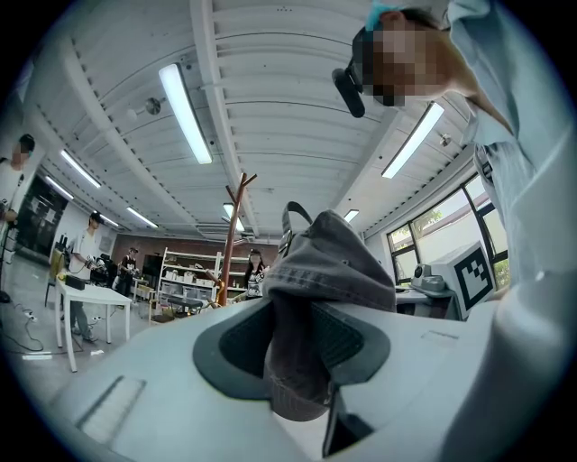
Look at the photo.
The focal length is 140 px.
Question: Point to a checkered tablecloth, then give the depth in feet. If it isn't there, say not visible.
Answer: not visible

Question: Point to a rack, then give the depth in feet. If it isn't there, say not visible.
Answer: x=232, y=230, 2 feet

